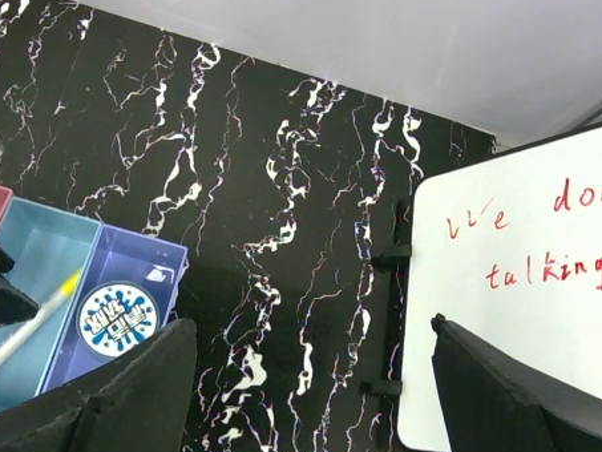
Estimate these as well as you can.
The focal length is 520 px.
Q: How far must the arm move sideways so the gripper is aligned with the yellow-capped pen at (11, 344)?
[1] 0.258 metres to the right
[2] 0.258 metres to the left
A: [2]
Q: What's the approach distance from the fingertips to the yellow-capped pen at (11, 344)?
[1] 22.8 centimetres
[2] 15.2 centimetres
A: [2]
